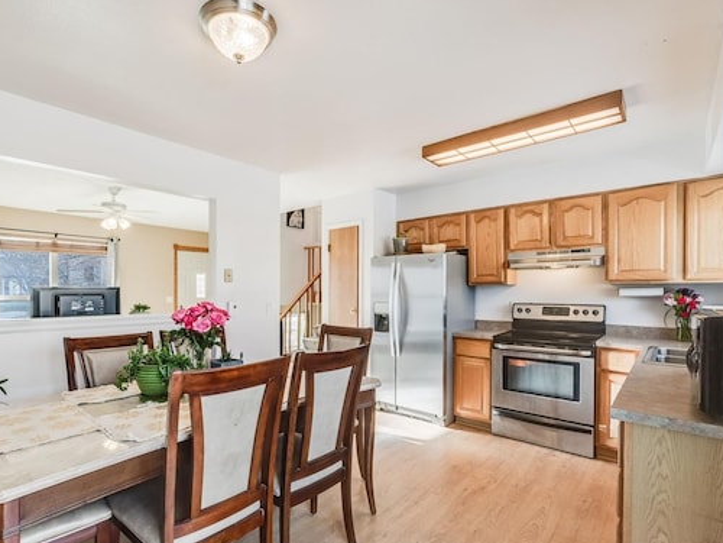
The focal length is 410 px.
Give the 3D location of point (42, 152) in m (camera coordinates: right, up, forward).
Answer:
(-1.89, 0.70, 2.27)

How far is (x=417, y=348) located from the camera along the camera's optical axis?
13.1 feet

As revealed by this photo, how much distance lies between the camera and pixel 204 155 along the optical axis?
10.4 feet

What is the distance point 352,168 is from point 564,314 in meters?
2.28

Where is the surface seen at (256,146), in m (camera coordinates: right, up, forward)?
(-0.80, 0.94, 3.06)

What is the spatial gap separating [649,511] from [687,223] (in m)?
2.56

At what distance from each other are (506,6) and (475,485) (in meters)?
2.60

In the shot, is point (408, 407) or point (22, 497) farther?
point (408, 407)

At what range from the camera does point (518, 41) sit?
187cm

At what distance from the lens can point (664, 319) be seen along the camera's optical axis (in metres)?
3.45

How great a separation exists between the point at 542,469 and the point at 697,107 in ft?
8.09

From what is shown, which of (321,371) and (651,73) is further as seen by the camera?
(651,73)

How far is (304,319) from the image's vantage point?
627cm

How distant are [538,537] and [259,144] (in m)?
2.96

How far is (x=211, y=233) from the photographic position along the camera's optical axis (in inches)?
128

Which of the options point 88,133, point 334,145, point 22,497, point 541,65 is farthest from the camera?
point 334,145

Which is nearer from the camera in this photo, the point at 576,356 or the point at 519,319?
the point at 576,356

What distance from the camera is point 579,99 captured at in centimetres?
244

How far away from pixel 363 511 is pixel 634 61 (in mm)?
2674

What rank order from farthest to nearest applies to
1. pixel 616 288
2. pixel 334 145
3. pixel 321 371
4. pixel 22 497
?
1. pixel 616 288
2. pixel 334 145
3. pixel 321 371
4. pixel 22 497

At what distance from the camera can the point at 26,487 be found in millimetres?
983

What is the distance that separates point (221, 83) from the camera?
213 centimetres

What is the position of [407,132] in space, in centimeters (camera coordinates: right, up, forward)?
(30, 95, 288)
